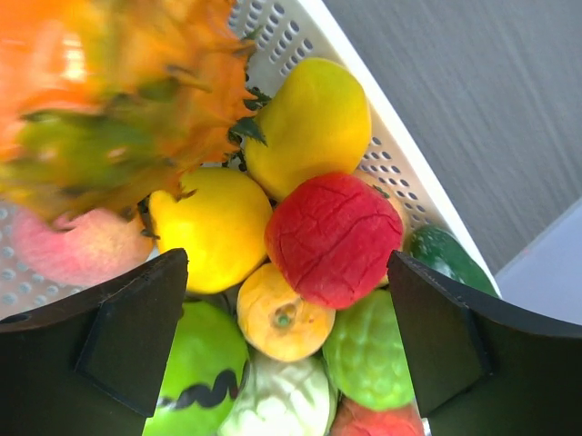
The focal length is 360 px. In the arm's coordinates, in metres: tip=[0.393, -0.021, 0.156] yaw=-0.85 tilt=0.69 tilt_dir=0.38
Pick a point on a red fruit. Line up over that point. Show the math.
Red fruit: at (332, 235)
Going straight down, the gripper lands at: (269, 239)
Offset right in the image ≈ 0.024 m
Offset up in the image ≈ 0.007 m
Image right, in the arm's axes = (cos(yaw), sin(yaw)) = (cos(-0.85), sin(-0.85)) = (0.660, -0.751)
Image up, in the arm's axes = (-sin(yaw), cos(yaw)) = (0.751, 0.660)
Move = offset right · image right + offset up · image up = 0.024 · (0.660, -0.751) + 0.007 · (0.751, 0.660) = (0.021, -0.013) m
Goal = tip + move = (0.393, -0.021) + (0.021, -0.013) = (0.414, -0.034) m
Distance to move = √(0.021² + (-0.013)²) = 0.025 m
Lined up already (within 0.02 m)? 0.025 ≥ 0.02, so no
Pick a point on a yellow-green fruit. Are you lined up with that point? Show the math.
Yellow-green fruit: at (316, 122)
Going straight down, the gripper lands at: (269, 239)
Offset right in the image ≈ 0.027 m
Offset up in the image ≈ 0.058 m
Image right, in the arm's axes = (cos(yaw), sin(yaw)) = (cos(-0.85), sin(-0.85)) = (0.660, -0.751)
Image up, in the arm's axes = (-sin(yaw), cos(yaw)) = (0.751, 0.660)
Move = offset right · image right + offset up · image up = 0.027 · (0.660, -0.751) + 0.058 · (0.751, 0.660) = (0.061, 0.018) m
Goal = tip + move = (0.393, -0.021) + (0.061, 0.018) = (0.454, -0.003) m
Distance to move = √(0.061² + 0.018²) = 0.064 m
Lined up (within 0.02 m)? 0.064 ≥ 0.02, so no
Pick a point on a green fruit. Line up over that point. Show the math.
Green fruit: at (365, 356)
Going straight down, the gripper lands at: (269, 239)
Offset right in the image ≈ 0.055 m
Offset up in the image ≈ -0.074 m
Image right, in the arm's axes = (cos(yaw), sin(yaw)) = (cos(-0.85), sin(-0.85)) = (0.660, -0.751)
Image up, in the arm's axes = (-sin(yaw), cos(yaw)) = (0.751, 0.660)
Move = offset right · image right + offset up · image up = 0.055 · (0.660, -0.751) + (-0.074) · (0.751, 0.660) = (-0.019, -0.090) m
Goal = tip + move = (0.393, -0.021) + (-0.019, -0.090) = (0.374, -0.111) m
Distance to move = √((-0.019)² + (-0.090)²) = 0.092 m
Lined up already (within 0.02 m)? 0.092 ≥ 0.02, so no
